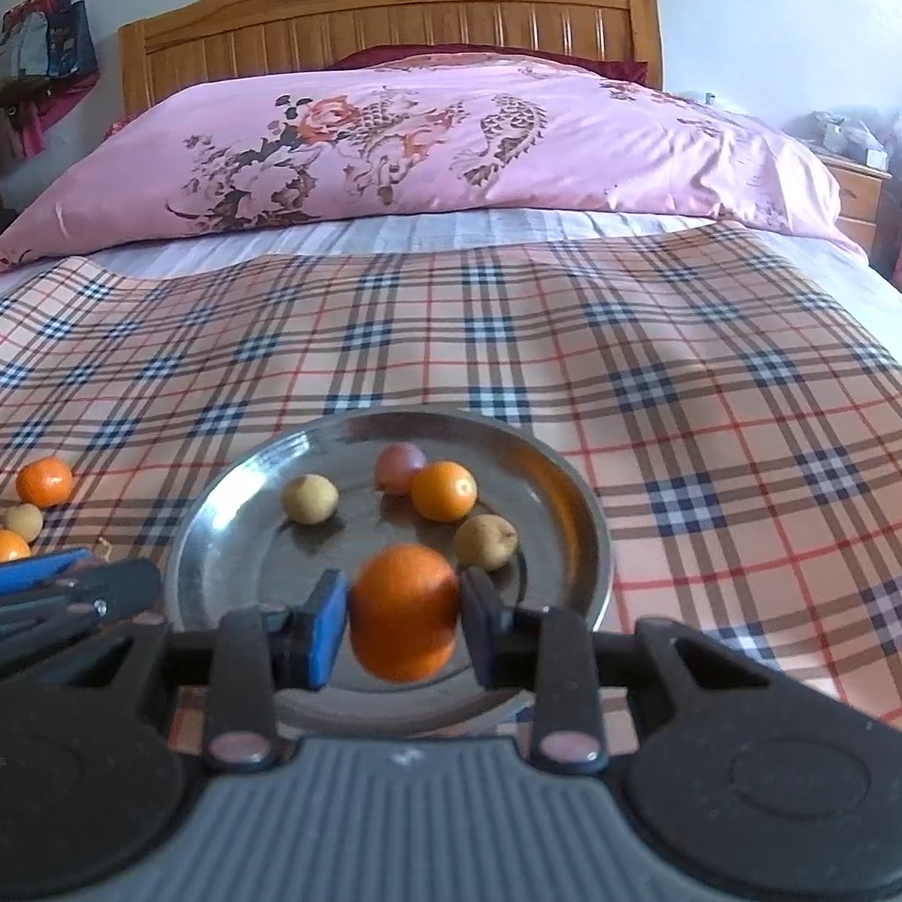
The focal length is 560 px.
**Question:** the pink quilt at pixel x=462, y=129 vs the plaid sheet at pixel x=792, y=502, which is further away
Tell me briefly.
**Answer:** Farther: the pink quilt

**Question:** how wide the orange at pixel x=441, y=489 is? Tell me briefly.
**Answer:** I'd say 3.6 centimetres.

**Question:** Estimate the distance that separates the orange at pixel x=441, y=489 and the plaid sheet at pixel x=792, y=502. Tell me briefly.
**Answer:** Approximately 20.3 centimetres.

**Question:** I'd like the distance from the camera to the pink fruit at pixel x=399, y=462. Tell me briefly.
**Answer:** Its depth is about 31.0 centimetres.

